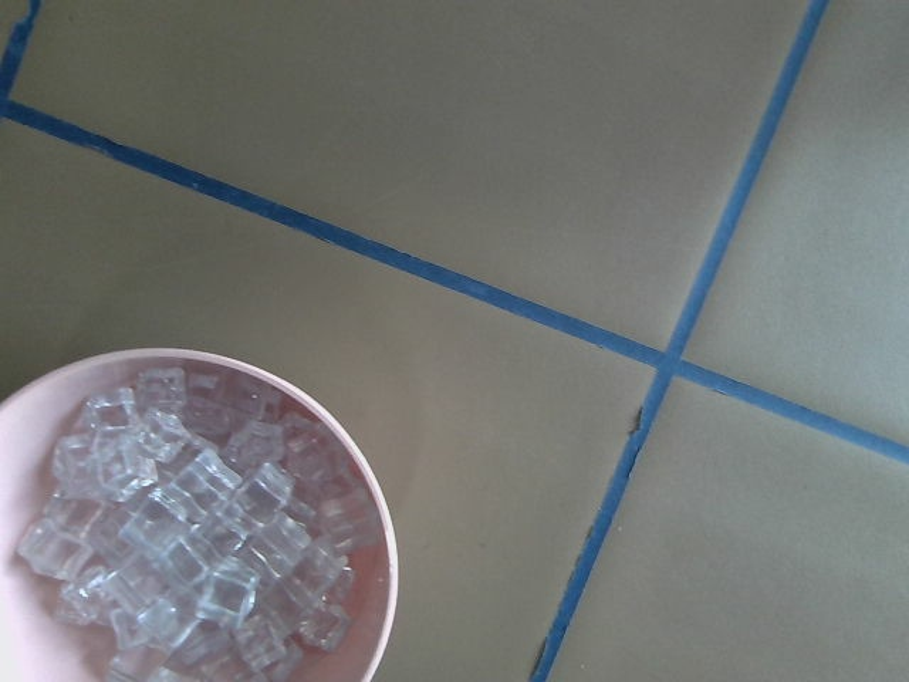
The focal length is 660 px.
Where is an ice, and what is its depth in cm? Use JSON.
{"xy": [54, 553], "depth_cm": 32.5}
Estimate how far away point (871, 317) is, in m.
0.393
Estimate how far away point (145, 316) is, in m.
0.369
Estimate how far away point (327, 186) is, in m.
0.369
